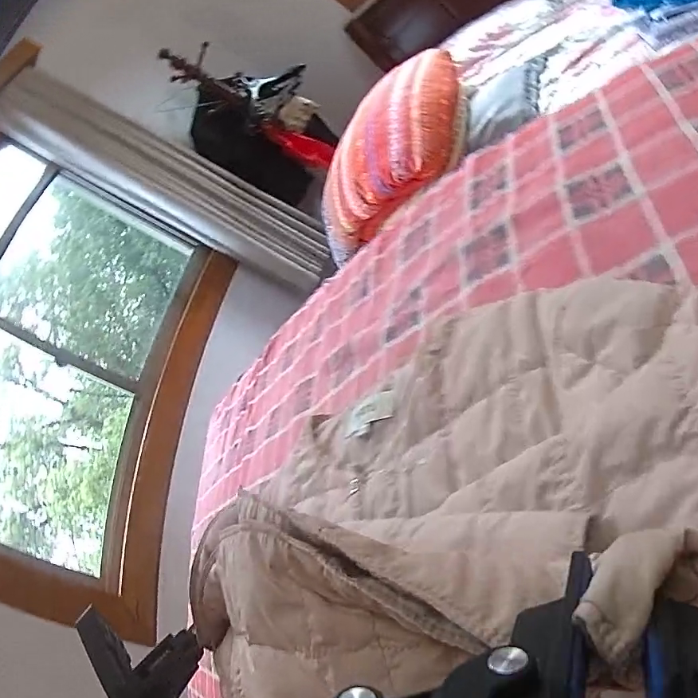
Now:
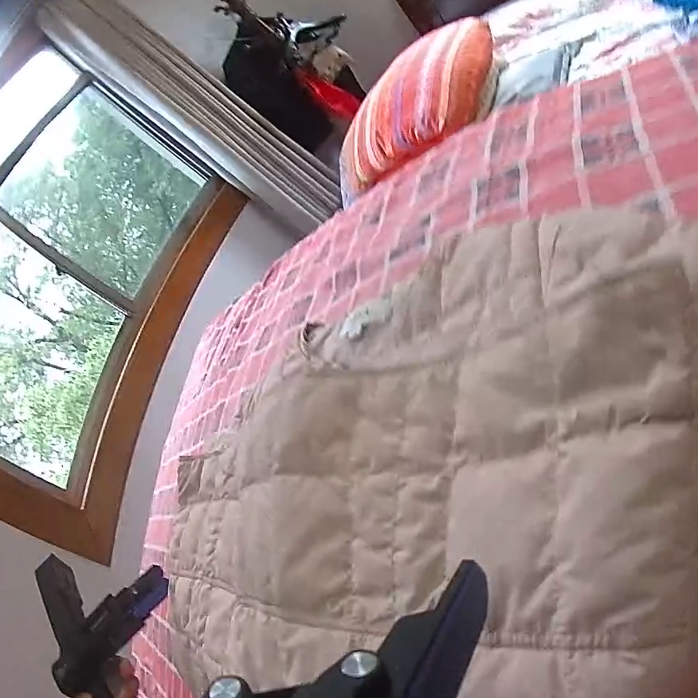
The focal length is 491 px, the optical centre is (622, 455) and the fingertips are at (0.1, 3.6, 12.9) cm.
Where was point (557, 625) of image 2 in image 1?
out of view
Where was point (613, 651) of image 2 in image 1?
out of view
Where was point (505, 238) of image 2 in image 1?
[504, 321]
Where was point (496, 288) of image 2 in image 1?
[503, 384]
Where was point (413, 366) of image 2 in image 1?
[427, 474]
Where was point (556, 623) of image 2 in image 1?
out of view
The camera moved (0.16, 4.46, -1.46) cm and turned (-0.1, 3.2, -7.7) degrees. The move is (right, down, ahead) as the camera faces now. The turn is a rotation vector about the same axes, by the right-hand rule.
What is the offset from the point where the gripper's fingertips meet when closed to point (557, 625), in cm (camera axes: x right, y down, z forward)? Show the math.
Same point in image 1: out of view, so can't triangulate
Depth ≈ 14.9 cm
Right of the camera ≈ -2.1 cm
Down from the camera ≈ 5.4 cm
From the fingertips = (right, down, depth) − fingertips = (-2.1, 5.4, 14.9) − (0.1, 3.6, 12.9) = (-2.2, 1.8, 2.0) cm
Would the fingertips close on that exact spot? no
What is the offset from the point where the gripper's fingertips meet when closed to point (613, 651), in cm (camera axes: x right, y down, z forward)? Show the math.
Same point in image 1: out of view, so can't triangulate
Depth ≈ 13.9 cm
Right of the camera ≈ -0.3 cm
Down from the camera ≈ 5.9 cm
From the fingertips = (right, down, depth) − fingertips = (-0.3, 5.9, 13.9) − (0.1, 3.6, 12.9) = (-0.4, 2.3, 1.0) cm
Would the fingertips close on that exact spot? no
